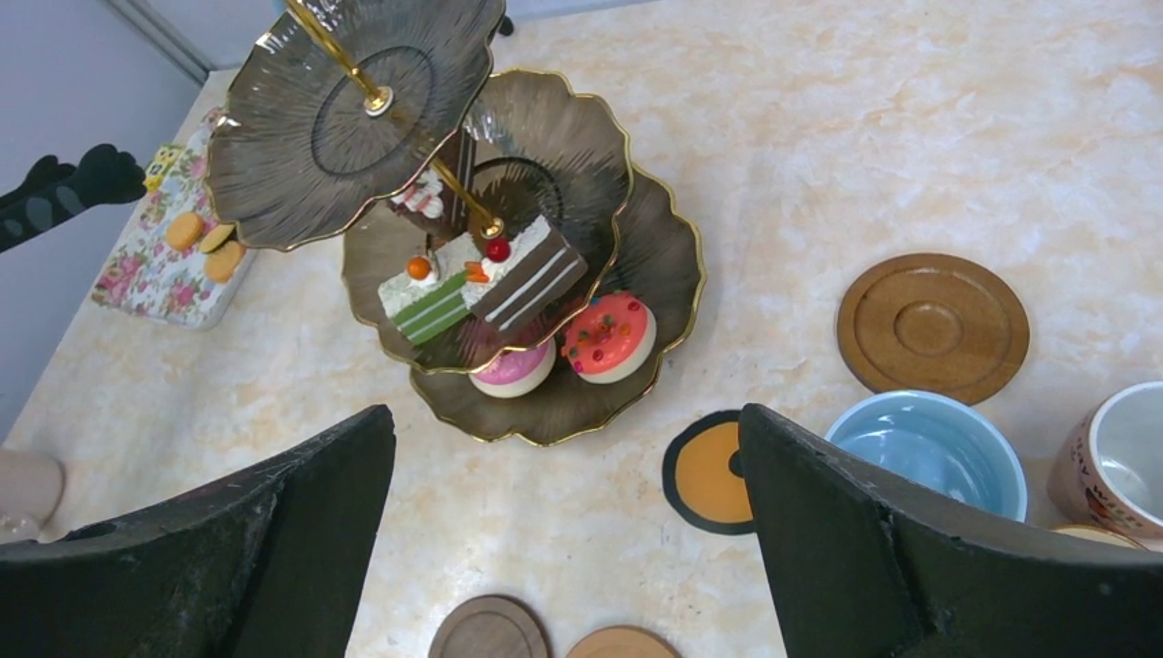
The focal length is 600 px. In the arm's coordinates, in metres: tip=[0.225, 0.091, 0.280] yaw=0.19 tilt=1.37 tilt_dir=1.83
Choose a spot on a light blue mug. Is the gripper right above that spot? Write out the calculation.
Light blue mug: pixel (909, 431)
Where the gripper would land: (707, 557)
Gap right in the image ≈ 0.127 m
Gap up in the image ≈ 0.060 m
Image right, in the arm's axes = (cos(yaw), sin(yaw)) = (cos(0.19), sin(0.19)) = (0.982, 0.189)
Image up, in the arm's axes = (-sin(yaw), cos(yaw)) = (-0.189, 0.982)
Move = gap right × image right + gap up × image up = 0.127 × (0.982, 0.189) + 0.060 × (-0.189, 0.982) = (0.113, 0.083) m
New position = tip + move = (0.225, 0.091) + (0.113, 0.083) = (0.338, 0.174) m
Length of the move = √(0.113² + 0.083²) = 0.140 m
Lined up (within 0.02 m)? 0.140 ≥ 0.02, so no
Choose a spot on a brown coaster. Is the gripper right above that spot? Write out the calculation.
Brown coaster: pixel (930, 322)
Where the gripper would land: (707, 557)
Gap right in the image ≈ 0.160 m
Gap up in the image ≈ 0.136 m
Image right, in the arm's axes = (cos(yaw), sin(yaw)) = (cos(0.19), sin(0.19)) = (0.982, 0.189)
Image up, in the arm's axes = (-sin(yaw), cos(yaw)) = (-0.189, 0.982)
Move = gap right × image right + gap up × image up = 0.160 × (0.982, 0.189) + 0.136 × (-0.189, 0.982) = (0.131, 0.164) m
New position = tip + move = (0.225, 0.091) + (0.131, 0.164) = (0.356, 0.255) m
Length of the move = √(0.131² + 0.164²) = 0.210 m
Lined up (within 0.02 m)? 0.210 ≥ 0.02, so no
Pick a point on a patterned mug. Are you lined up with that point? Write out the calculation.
Patterned mug: pixel (1104, 487)
Where the gripper would land: (707, 557)
Gap right in the image ≈ 0.186 m
Gap up in the image ≈ 0.010 m
Image right, in the arm's axes = (cos(yaw), sin(yaw)) = (cos(0.19), sin(0.19)) = (0.982, 0.189)
Image up, in the arm's axes = (-sin(yaw), cos(yaw)) = (-0.189, 0.982)
Move = gap right × image right + gap up × image up = 0.186 × (0.982, 0.189) + 0.010 × (-0.189, 0.982) = (0.181, 0.045) m
New position = tip + move = (0.225, 0.091) + (0.181, 0.045) = (0.406, 0.136) m
Length of the move = √(0.181² + 0.045²) = 0.187 m
Lined up (within 0.02 m)? 0.187 ≥ 0.02, so no
